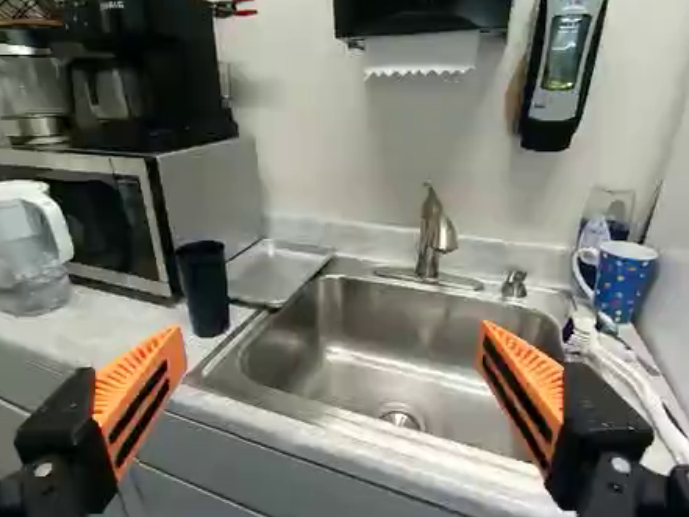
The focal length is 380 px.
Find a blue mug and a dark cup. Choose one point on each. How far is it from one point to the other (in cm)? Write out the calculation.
Blue mug: at (624, 264), depth ≈ 69.1 cm
Dark cup: at (200, 260), depth ≈ 67.4 cm
Offset in the image plane ≈ 77.7 cm
Depth offset = 69.1 - 67.4 = 1.7 cm
Straight-line distance = √(offset in the image plane² + depth offset²) = √(77.7² + 1.7²) = 77.7 cm
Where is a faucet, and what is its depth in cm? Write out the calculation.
Location: (436, 233)
Edges: (433, 278), (442, 202)
Size in pixels = √((442 - 433)² + (278 - 202)²) = 77 px
Physical size ≈ 18.2 cm
Depth = focal length × physical size / size in pixels = 380 × 18.2 / 77 = 89.8 cm
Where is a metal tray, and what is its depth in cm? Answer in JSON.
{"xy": [271, 270], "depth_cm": 96.8}
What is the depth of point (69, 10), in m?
0.73
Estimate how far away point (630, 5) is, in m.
0.67
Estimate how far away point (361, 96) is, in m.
0.93
